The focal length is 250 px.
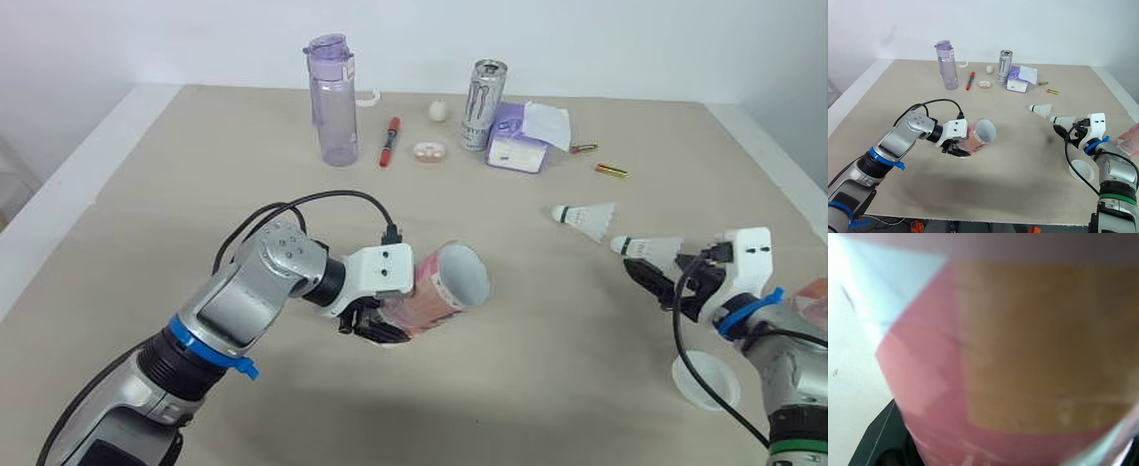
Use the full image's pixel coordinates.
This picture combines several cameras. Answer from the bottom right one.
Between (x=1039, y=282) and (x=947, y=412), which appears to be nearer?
(x=947, y=412)

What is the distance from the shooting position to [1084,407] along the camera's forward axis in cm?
6.4

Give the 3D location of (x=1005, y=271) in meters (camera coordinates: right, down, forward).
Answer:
(0.007, -0.025, 0.079)

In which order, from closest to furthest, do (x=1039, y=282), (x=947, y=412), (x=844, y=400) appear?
(x=947, y=412) → (x=1039, y=282) → (x=844, y=400)

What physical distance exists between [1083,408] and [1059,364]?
0.043 feet

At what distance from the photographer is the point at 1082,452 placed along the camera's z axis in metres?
0.059

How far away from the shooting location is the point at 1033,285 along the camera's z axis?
0.084 metres

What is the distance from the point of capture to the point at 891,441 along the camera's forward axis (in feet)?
0.221

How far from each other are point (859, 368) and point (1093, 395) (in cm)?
11.6

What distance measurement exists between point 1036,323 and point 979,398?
32 mm

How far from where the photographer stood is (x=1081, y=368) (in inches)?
2.96

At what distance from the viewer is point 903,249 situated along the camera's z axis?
0.086m

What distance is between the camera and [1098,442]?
60 millimetres

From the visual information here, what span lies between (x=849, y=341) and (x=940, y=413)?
10.0 cm

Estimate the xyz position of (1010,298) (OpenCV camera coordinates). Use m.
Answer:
(0.008, -0.015, 0.075)

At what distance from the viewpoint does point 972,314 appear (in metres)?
0.071

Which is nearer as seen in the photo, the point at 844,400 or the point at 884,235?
the point at 884,235
